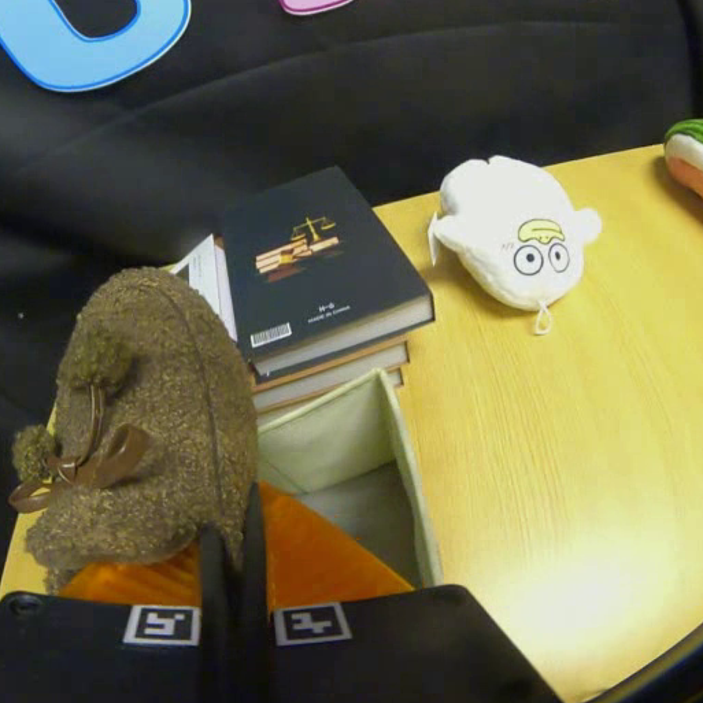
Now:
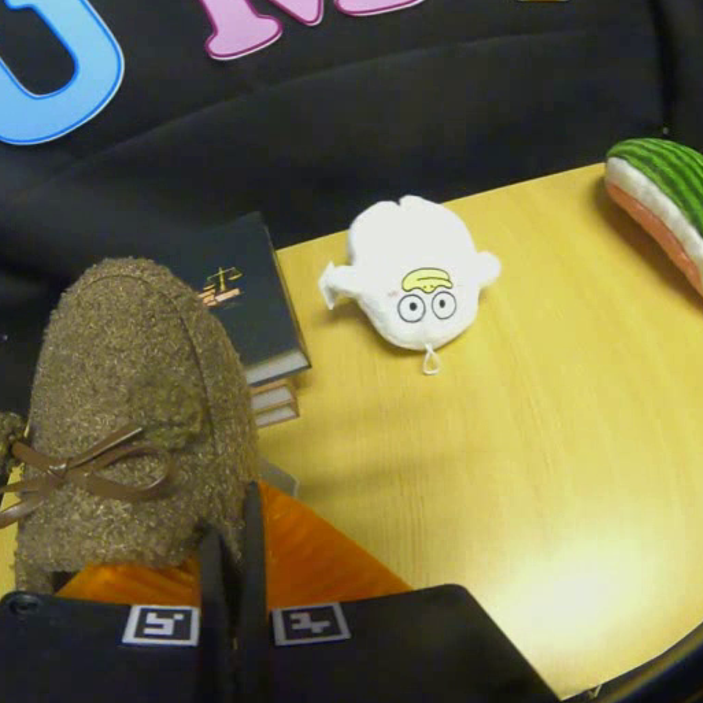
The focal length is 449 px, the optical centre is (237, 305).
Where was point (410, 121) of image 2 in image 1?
[475, 93]
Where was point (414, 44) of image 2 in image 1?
[480, 20]
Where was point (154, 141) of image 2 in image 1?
[215, 95]
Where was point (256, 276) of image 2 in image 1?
[355, 223]
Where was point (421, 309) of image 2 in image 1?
[538, 260]
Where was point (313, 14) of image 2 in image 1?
out of view
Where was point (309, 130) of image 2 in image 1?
[378, 94]
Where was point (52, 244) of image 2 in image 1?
[90, 204]
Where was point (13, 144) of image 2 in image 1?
[55, 91]
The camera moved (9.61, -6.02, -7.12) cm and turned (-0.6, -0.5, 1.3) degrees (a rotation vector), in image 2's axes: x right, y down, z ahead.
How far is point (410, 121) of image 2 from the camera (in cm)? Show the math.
In image 1: (475, 93)
Lens distortion: too large to triangulate
Estimated depth ≈ 62.6 cm
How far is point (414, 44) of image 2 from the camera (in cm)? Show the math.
In image 1: (480, 20)
Lens distortion: too large to triangulate
Estimated depth ≈ 52.7 cm
